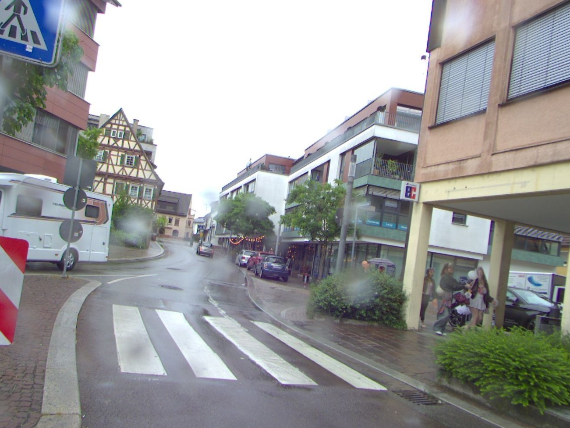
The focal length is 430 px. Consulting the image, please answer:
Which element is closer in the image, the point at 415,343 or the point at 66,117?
the point at 415,343

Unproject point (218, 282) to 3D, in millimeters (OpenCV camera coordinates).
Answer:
(-2978, 2909, 18826)

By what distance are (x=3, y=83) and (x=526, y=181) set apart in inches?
338

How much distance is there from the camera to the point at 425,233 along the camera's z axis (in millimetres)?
11063

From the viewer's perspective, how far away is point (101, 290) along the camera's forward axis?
1014 cm

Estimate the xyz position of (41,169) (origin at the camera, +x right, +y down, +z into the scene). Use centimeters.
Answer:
(-1101, -195, 1862)

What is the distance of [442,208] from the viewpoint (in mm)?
11416

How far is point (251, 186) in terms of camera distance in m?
51.4

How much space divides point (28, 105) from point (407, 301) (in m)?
9.39

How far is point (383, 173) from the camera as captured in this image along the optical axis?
27.7m

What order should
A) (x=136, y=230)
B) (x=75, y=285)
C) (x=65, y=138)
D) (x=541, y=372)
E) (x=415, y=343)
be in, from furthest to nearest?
1. (x=136, y=230)
2. (x=65, y=138)
3. (x=75, y=285)
4. (x=415, y=343)
5. (x=541, y=372)

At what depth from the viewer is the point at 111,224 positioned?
1530 centimetres

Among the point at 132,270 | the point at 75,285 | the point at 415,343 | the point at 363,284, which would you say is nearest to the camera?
the point at 415,343

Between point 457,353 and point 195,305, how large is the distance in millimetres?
6346

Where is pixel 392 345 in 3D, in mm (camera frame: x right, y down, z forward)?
(2603, 3121, 10779)

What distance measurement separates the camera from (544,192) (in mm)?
8262

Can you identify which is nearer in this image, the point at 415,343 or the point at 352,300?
the point at 415,343

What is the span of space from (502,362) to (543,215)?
6.28m

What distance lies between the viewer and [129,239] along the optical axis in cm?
3821

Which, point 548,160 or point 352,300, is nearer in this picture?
point 548,160

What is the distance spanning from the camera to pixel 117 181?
143 feet

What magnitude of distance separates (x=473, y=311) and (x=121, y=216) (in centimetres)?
3505

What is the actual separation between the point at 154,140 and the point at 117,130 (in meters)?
28.8
